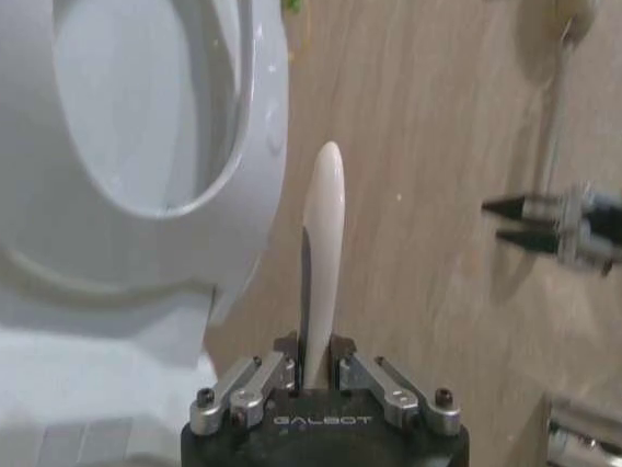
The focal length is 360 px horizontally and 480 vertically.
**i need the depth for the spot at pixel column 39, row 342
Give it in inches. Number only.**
12.2

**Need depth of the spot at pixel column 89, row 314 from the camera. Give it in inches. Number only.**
13.8

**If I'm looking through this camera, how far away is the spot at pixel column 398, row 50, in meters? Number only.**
0.780

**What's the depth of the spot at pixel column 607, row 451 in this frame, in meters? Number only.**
0.474

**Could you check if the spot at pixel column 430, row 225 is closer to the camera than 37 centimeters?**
no

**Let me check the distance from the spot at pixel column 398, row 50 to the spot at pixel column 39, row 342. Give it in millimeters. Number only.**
740

